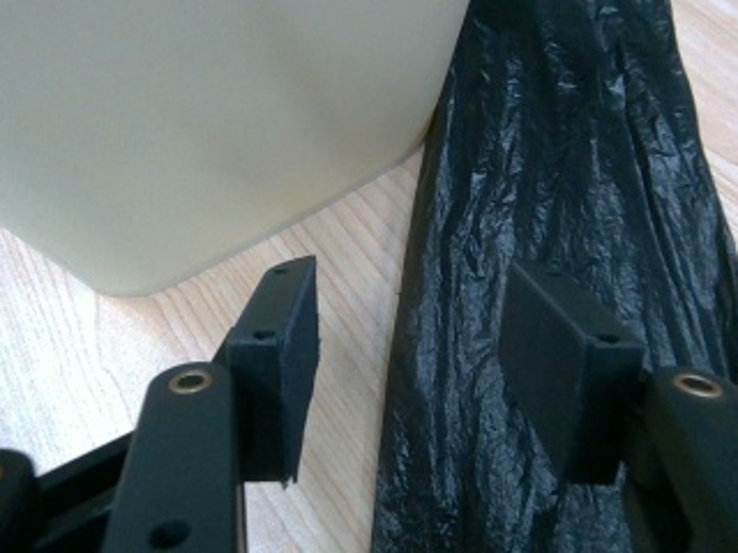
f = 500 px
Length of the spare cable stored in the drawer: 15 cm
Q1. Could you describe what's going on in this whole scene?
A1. Two dark gripper fingers reach in over a light wood-grain surface. A shiny, wrinkled black plastic bag lies along the right, and a smooth off-white object with a rounded corner fills the upper left.

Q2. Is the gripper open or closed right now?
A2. It's open.

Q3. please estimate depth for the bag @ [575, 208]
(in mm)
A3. around 169 millimeters

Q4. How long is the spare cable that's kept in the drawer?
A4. The spare cable in the drawer is 15 cm long.

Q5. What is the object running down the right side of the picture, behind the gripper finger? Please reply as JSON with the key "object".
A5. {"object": "crinkled black plastic bag"}

